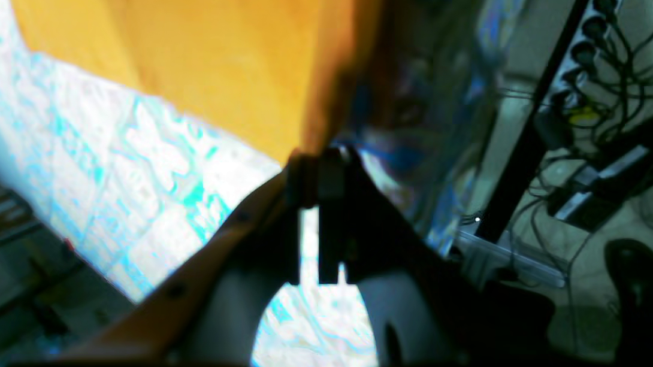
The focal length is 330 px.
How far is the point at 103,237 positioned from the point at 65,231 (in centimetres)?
29.1

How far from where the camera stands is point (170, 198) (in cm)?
31.1

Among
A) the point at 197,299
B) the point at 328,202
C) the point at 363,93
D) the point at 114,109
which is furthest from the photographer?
the point at 114,109

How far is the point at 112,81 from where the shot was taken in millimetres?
254

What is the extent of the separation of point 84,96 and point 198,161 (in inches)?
6.58

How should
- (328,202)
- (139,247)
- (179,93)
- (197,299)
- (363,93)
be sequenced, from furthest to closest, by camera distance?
(139,247) → (179,93) → (363,93) → (328,202) → (197,299)

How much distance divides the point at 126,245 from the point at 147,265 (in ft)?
0.146

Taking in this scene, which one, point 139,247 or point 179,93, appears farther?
point 139,247

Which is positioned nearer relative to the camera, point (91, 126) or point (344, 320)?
point (344, 320)

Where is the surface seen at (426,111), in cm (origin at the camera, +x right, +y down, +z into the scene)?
(3.7, -2.7, 12.2)

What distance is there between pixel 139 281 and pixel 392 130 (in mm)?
565

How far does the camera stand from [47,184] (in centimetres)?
60.5

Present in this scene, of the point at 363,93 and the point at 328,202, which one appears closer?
the point at 328,202

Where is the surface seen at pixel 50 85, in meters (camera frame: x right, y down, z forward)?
(-0.305, -0.108, 0.355)

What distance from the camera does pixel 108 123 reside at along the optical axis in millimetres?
312

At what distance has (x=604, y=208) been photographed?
2.352ft

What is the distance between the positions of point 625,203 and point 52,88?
1.010 meters

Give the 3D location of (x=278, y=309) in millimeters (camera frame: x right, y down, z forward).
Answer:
(-42, 111, 284)

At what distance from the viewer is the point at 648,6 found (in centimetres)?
54.9

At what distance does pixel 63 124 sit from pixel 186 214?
8.98 inches

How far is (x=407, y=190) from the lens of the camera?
0.138 metres

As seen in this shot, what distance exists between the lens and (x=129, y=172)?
33.9cm

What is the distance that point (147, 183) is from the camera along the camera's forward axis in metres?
0.326
